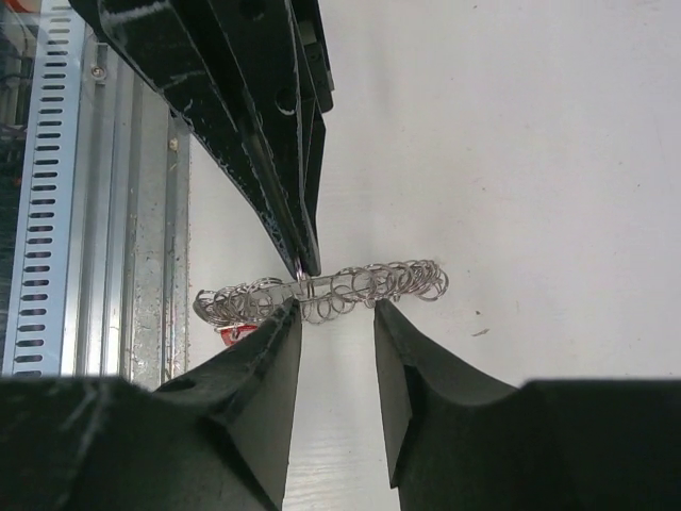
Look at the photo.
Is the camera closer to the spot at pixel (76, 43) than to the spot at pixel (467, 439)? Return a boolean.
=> false
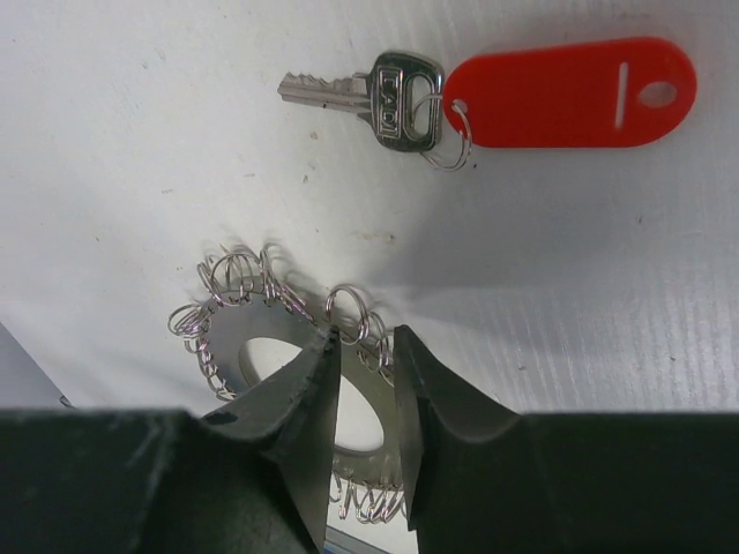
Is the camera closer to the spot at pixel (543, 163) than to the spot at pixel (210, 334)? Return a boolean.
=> true
